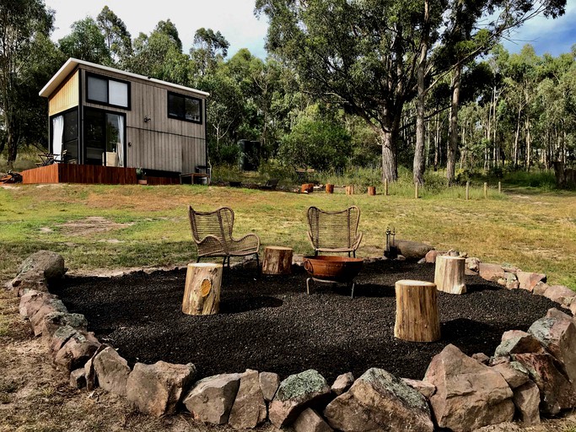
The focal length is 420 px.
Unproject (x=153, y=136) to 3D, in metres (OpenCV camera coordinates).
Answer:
(-5.49, -3.24, 17.00)

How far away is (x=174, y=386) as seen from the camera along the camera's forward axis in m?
2.24

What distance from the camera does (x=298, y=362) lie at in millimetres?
2773

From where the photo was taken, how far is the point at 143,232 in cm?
861

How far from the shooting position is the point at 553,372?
2383 millimetres

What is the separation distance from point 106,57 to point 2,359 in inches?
1125

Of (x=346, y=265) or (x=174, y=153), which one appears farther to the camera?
(x=174, y=153)

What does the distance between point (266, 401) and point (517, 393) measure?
4.54 ft

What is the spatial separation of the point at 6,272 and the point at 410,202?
12.2 meters

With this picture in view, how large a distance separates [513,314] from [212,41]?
166 feet

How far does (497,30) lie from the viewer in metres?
19.9

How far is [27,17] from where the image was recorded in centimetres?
2333

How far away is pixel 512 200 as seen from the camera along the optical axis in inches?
631

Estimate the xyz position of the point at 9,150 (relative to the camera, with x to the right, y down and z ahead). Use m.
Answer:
(-15.06, -3.54, 22.62)

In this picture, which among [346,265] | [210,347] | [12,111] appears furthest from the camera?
[12,111]

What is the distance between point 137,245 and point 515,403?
6298 mm

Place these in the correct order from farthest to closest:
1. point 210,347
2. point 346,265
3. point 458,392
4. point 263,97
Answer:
point 263,97 → point 346,265 → point 210,347 → point 458,392

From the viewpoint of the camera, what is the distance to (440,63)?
70.6 ft

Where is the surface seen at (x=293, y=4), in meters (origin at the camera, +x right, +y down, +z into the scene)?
(0.35, -12.68, 25.09)

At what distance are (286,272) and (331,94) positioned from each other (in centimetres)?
1733

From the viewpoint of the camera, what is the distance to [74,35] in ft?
85.1

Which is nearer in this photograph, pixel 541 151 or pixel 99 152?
pixel 99 152

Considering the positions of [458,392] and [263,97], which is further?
[263,97]
